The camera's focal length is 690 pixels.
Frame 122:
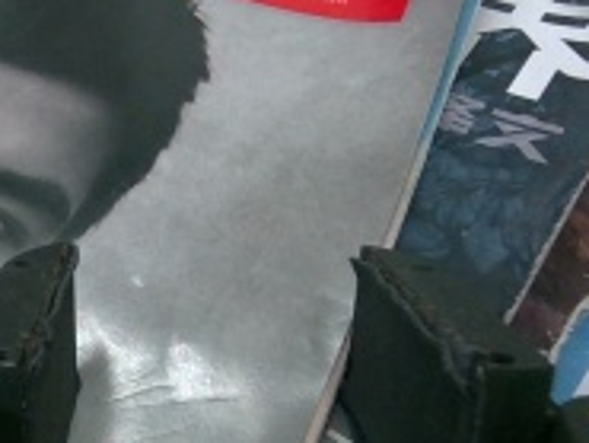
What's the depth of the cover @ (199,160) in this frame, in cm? 13.3cm
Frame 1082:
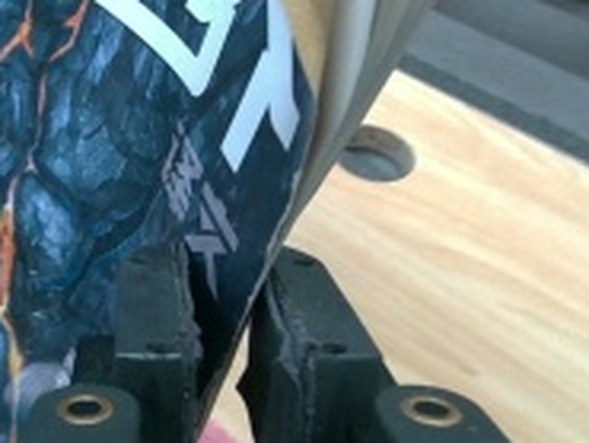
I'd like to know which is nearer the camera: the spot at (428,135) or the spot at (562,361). The spot at (562,361)
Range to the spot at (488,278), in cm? 37.7cm
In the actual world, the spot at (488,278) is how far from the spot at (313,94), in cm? 31.0cm
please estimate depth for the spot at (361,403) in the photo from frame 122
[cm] 9.8cm
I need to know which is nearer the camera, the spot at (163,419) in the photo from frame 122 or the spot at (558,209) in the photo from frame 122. The spot at (163,419) in the photo from frame 122
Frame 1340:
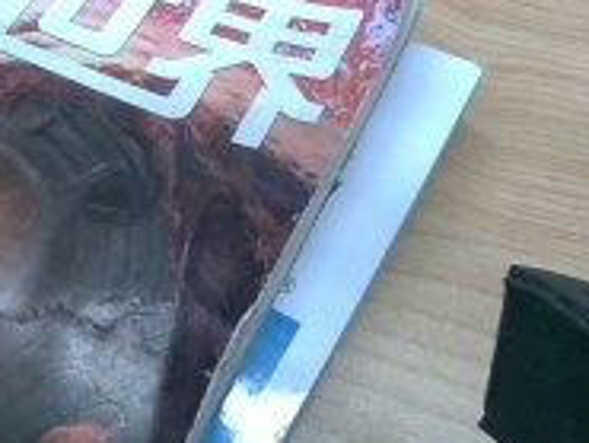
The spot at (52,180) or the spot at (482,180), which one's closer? The spot at (52,180)
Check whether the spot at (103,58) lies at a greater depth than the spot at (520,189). Nope
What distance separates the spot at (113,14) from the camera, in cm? 15.6cm
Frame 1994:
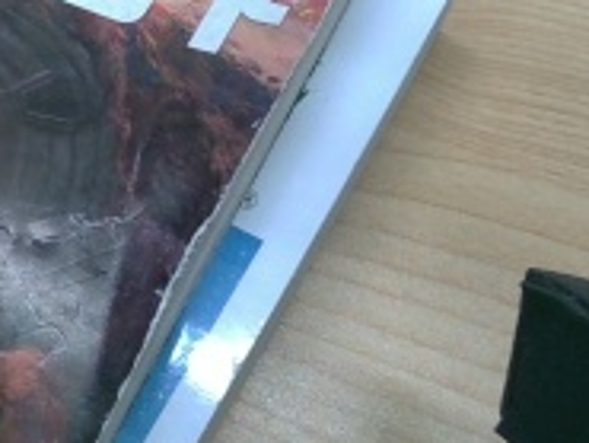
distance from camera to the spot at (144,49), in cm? 12.7cm
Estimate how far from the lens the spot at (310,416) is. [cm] 12.6cm
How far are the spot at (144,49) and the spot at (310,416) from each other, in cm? 7.3cm
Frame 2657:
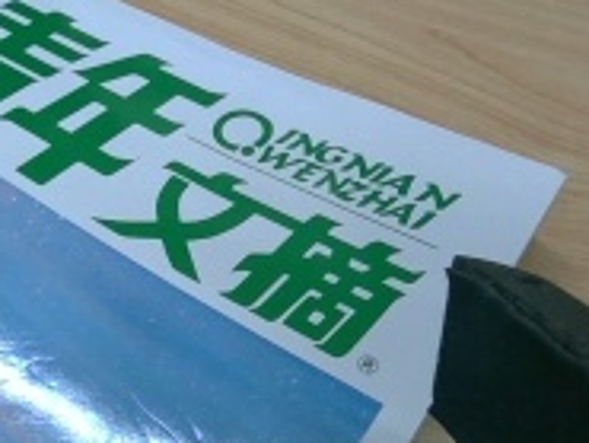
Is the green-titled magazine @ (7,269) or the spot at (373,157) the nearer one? The green-titled magazine @ (7,269)
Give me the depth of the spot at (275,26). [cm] 23.5cm
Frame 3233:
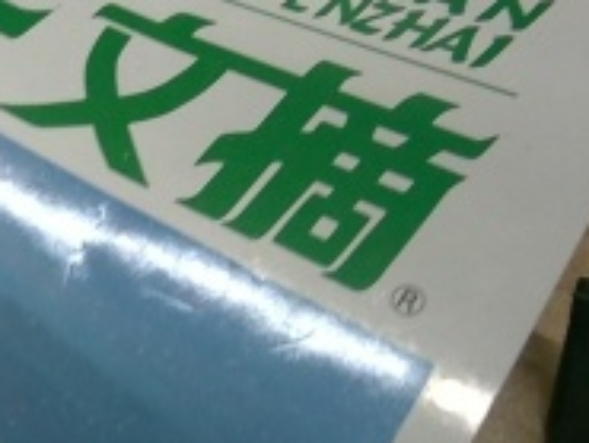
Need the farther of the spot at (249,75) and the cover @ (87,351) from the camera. The spot at (249,75)
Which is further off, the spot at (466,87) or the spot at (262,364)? The spot at (466,87)
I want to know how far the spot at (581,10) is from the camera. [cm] 12.6cm
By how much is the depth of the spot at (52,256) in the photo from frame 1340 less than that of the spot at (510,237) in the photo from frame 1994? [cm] 2.1cm
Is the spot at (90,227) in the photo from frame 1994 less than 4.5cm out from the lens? Nope
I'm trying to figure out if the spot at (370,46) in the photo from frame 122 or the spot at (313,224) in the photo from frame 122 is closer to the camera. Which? The spot at (313,224) in the photo from frame 122
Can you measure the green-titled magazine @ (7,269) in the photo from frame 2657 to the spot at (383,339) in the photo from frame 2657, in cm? 8.3cm
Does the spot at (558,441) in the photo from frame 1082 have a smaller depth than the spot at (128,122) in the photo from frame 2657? Nope
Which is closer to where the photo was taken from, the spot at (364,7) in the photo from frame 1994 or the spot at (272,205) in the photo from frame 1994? The spot at (272,205) in the photo from frame 1994
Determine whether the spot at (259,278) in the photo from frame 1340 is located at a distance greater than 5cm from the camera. Yep
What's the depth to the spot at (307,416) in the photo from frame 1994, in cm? 12.6cm
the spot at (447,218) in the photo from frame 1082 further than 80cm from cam Nope
